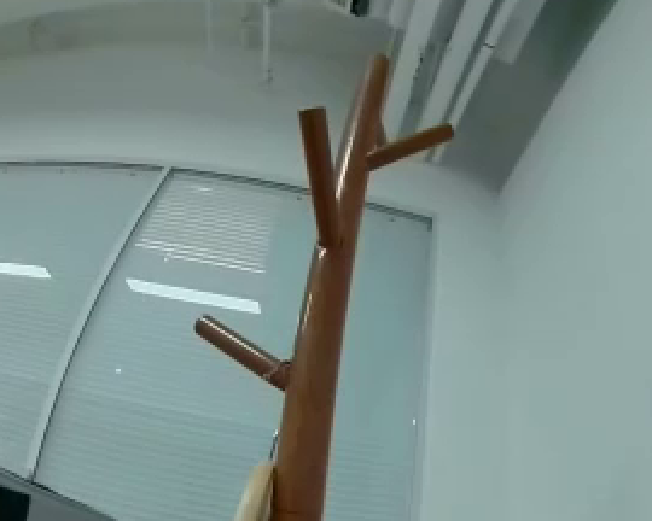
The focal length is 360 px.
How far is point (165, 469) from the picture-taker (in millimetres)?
793

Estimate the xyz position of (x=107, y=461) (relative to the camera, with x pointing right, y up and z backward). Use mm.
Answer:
(-582, -457, -800)

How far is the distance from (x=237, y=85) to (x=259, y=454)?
1613 millimetres

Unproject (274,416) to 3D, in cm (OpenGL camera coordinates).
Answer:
(-14.5, -38.5, -88.5)

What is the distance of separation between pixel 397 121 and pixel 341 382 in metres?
1.05

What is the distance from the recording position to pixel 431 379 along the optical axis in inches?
37.31

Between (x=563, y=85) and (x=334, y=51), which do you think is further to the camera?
(x=334, y=51)

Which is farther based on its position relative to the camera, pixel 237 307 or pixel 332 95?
pixel 332 95

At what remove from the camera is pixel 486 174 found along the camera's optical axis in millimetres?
1519

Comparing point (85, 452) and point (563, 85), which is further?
point (563, 85)

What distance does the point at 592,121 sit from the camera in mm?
879

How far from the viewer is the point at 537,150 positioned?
1.20 meters

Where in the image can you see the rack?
(324, 353)

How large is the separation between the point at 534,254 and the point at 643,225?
42.8 cm

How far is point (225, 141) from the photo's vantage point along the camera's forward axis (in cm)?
153.1

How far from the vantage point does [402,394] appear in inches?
36.51

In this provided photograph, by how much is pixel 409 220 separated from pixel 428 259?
0.598 feet

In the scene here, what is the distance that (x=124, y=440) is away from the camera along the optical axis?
0.84m
